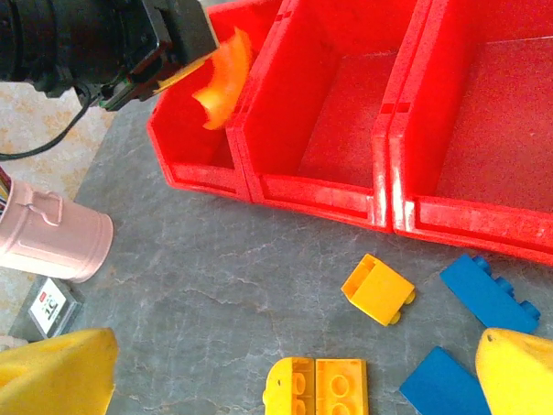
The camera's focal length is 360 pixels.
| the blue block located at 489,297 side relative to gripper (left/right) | right |
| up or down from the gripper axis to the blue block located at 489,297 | down |
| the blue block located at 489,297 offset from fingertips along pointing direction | 0.077 m |
